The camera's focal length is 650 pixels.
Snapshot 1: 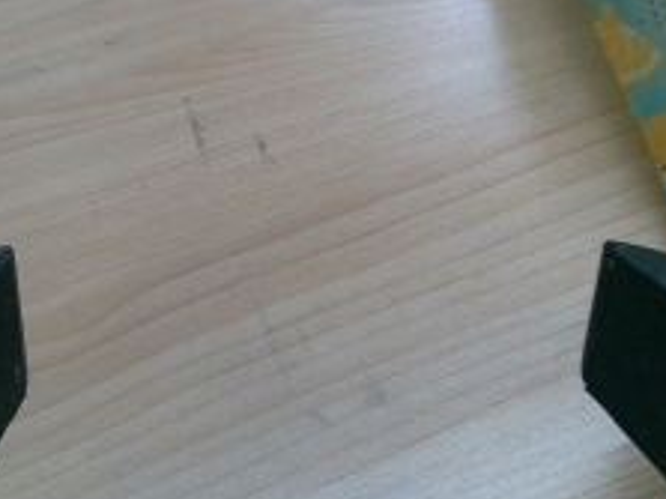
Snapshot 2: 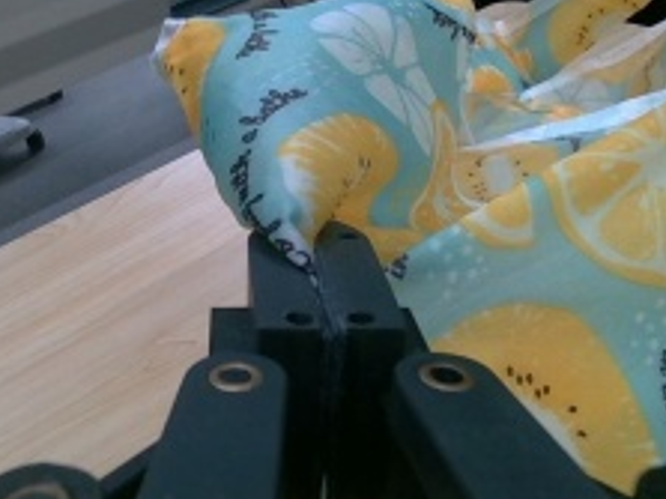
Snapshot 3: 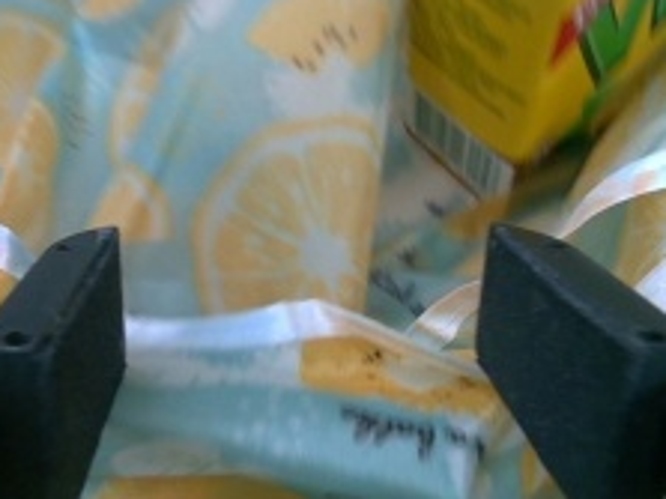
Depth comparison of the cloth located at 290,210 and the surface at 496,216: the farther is the surface at 496,216.
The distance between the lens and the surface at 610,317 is 7.5 cm.
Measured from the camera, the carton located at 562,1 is 12.2 cm away.
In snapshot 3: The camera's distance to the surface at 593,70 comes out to 14.5 cm.
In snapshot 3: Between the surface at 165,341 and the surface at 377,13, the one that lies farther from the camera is the surface at 377,13.
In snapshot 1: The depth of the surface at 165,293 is 19.6 cm.
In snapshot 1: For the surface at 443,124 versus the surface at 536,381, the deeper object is the surface at 443,124.
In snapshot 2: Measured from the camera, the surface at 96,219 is 46.6 cm away.
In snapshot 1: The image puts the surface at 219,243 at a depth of 20.7 cm.
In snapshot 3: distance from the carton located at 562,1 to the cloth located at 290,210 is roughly 6.2 cm
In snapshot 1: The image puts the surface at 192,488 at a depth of 16.2 cm.
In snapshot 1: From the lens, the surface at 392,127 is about 23.4 cm away.
